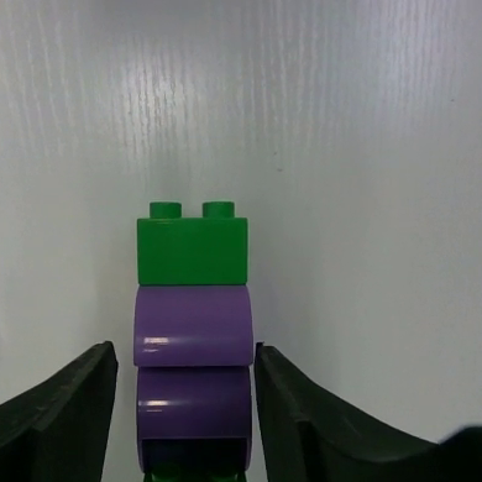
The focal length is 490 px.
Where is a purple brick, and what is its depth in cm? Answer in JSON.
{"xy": [189, 326], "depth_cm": 13.0}
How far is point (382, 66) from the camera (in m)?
0.172
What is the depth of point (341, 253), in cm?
18.6
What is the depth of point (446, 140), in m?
0.178
